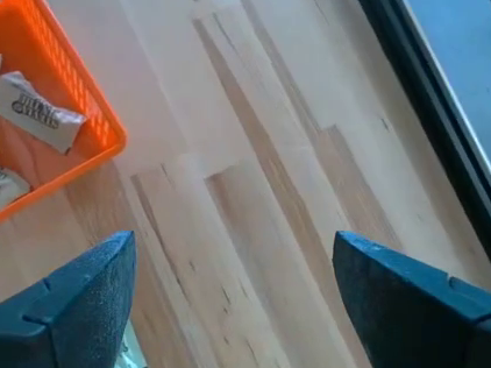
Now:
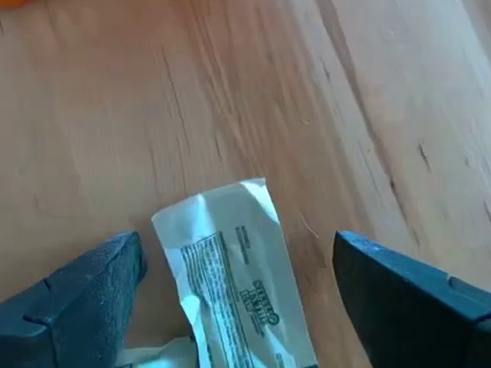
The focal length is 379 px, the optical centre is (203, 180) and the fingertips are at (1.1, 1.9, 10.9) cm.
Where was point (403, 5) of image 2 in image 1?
[181, 195]
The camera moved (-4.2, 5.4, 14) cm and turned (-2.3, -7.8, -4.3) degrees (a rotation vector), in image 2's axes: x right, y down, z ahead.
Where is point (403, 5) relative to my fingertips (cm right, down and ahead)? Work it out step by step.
Match in image 1: (181, 195)
Lens distortion: small
Corrected for the turn = (181, 195) rotated by (2.3, 7.8, 4.3) degrees = (232, 180)
Disparity in y = 180 - 5 = 175 px
Pixels from centre = 180 - 180 = 0 px
Depth = (focal length * move down - pixels from centre * move ahead) / disparity = (379 * 5.4 - 0 * 14) / 175 = (2046.6 - 0) / 175 = 2046.6 / 175 = 11.7 cm
Right of the camera = (x - centre x) * depth / focal length = (403 - 203) * 11.7 / 379 = 6.2 cm
Down from the camera = (y - centre y) * depth / focal length = (5 - 180) * 11.7 / 379 = -5.4 cm
Offset = (right, down, depth) - fingertips = (6.2, -5.4, 11.7) - (1.1, 1.9, 10.9) = (5.1, -7.3, 0.8) cm
Is that point where the fingertips would close? no
